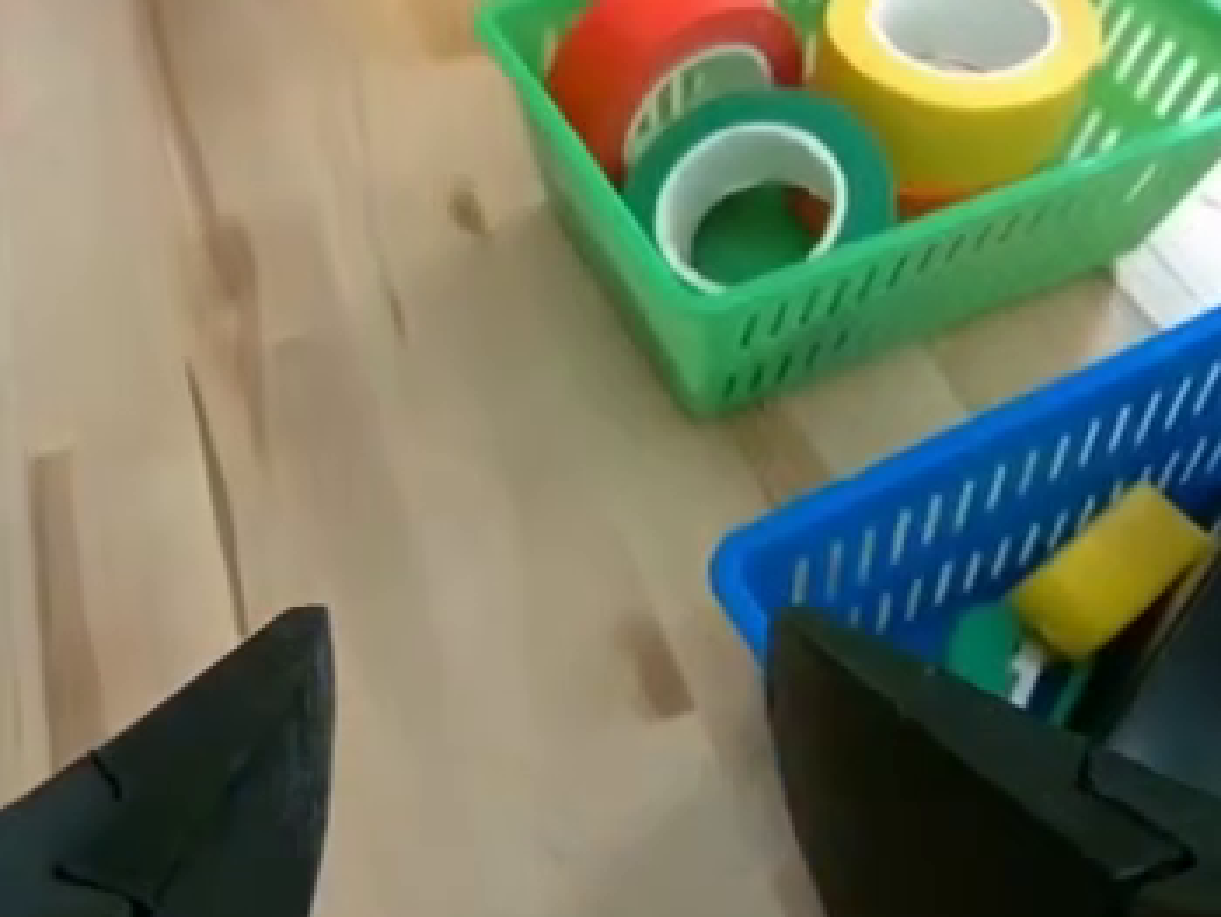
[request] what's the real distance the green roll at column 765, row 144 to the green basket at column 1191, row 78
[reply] 99 mm.
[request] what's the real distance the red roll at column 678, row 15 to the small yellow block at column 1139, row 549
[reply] 149 mm.
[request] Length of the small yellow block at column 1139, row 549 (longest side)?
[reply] 34 mm.
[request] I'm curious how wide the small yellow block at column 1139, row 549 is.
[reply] 17 mm.
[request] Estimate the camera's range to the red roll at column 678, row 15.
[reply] 258 mm.
